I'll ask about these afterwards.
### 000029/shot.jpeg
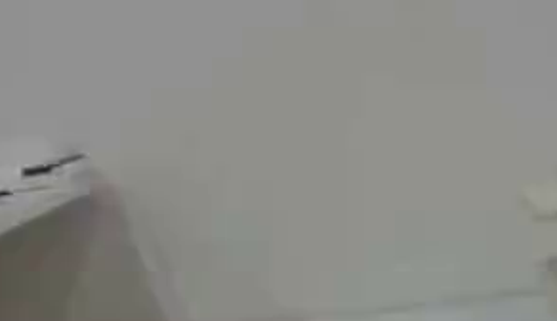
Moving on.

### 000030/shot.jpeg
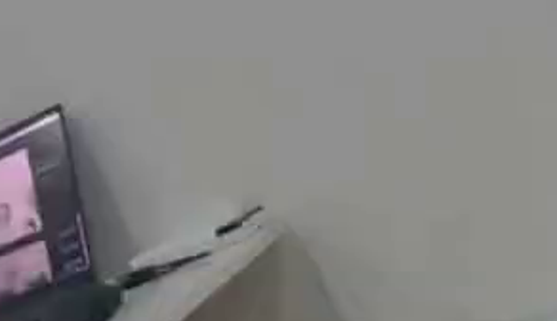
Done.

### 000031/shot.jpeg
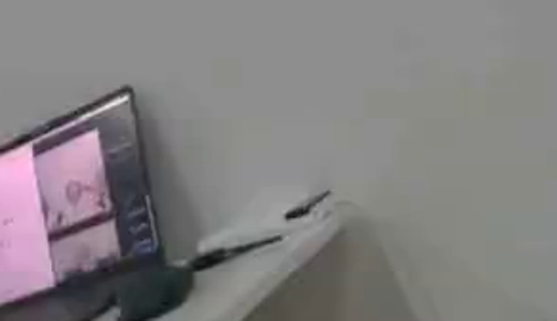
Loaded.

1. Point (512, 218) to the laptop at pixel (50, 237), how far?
Around 0.660 metres
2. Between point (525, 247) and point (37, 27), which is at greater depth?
Point (37, 27)
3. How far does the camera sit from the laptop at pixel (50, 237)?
Around 0.959 metres
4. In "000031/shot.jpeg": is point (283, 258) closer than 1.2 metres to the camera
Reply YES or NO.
YES
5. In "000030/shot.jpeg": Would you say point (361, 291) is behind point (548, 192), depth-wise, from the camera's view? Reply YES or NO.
YES
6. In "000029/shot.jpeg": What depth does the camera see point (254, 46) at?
Around 0.723 metres
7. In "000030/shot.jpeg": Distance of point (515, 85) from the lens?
Around 0.673 metres
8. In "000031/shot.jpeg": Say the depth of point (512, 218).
Around 0.705 metres
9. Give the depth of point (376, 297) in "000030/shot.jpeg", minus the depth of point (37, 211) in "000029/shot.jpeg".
0.153 metres
